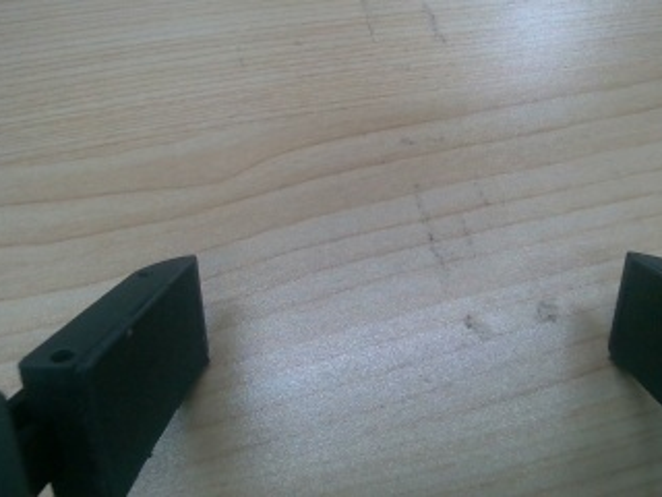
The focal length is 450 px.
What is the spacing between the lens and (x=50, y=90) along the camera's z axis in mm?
144

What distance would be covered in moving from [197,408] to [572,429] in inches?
3.16

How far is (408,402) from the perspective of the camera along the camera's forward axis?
9.6 cm

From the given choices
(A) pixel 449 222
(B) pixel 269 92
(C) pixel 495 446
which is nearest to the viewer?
(C) pixel 495 446

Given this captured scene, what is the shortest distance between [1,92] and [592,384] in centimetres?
18.4

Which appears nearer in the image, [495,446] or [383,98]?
[495,446]

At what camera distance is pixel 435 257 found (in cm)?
11.1

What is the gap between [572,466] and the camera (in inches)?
3.48

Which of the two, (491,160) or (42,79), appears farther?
(42,79)

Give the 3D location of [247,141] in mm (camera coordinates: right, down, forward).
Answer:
(-24, -31, 131)

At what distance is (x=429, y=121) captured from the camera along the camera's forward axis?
0.131 metres

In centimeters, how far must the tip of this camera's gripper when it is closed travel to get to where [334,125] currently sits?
5.0

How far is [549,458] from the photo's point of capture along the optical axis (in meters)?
0.089

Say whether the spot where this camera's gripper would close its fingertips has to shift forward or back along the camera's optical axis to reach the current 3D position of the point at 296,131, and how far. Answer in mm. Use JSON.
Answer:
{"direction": "forward", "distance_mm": 19}

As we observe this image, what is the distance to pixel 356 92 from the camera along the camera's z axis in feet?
0.449

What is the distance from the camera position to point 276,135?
13.1cm

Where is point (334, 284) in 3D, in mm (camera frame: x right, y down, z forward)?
(1, 9, 110)

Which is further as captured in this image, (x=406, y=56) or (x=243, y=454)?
(x=406, y=56)

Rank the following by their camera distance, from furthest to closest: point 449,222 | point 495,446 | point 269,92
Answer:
point 269,92
point 449,222
point 495,446

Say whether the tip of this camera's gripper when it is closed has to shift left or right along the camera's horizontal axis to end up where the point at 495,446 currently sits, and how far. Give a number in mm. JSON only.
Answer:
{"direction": "right", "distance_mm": 17}

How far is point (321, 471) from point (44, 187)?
0.105 m

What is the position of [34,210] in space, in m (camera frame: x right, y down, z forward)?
(-0.079, -0.010, 0.124)

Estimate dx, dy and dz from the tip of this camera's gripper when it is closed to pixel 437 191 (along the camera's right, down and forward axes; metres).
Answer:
(0.012, -0.023, 0.007)

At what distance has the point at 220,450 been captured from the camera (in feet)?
0.312

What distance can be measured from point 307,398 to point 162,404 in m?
0.033

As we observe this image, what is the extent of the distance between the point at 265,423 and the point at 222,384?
0.013 m

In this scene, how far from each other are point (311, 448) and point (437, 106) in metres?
0.100
